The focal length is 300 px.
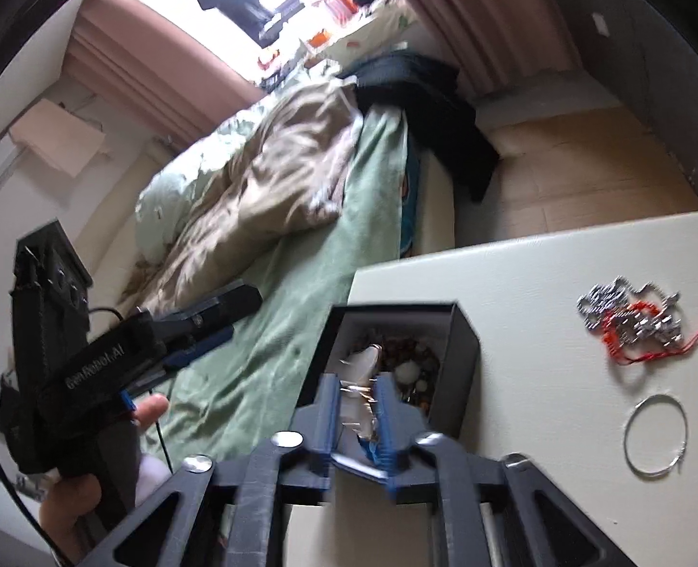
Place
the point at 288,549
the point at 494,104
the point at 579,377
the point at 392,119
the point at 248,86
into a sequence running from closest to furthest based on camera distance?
the point at 579,377 → the point at 288,549 → the point at 392,119 → the point at 494,104 → the point at 248,86

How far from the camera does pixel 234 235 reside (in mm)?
490

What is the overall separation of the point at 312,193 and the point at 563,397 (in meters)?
0.41

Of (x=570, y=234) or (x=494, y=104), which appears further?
(x=494, y=104)

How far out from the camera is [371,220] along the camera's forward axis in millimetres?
415

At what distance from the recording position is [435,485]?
0.06 meters

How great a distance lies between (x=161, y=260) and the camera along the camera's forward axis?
1.23 metres

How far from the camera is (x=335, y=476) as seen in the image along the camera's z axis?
0.21m

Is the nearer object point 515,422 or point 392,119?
point 515,422

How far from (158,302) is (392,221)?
0.78m

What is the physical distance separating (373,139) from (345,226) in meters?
0.24

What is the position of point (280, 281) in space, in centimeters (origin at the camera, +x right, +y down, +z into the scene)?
(-10.2, -0.4, 43.7)

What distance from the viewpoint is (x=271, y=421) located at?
0.952 ft

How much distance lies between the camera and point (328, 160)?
1.721ft

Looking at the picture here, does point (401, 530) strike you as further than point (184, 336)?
Yes

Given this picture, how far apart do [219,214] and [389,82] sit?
1.878 ft

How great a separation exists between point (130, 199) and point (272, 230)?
6.722 feet

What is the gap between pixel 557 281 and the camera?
0.18 meters

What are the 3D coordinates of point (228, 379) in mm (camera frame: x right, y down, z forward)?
(-172, 133, 378)

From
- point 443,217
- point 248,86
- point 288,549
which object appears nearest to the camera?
point 288,549

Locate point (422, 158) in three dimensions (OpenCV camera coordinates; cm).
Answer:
(18.9, -32.7, 70.4)

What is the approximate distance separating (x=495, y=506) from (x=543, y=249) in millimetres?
210

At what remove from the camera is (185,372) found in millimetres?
498
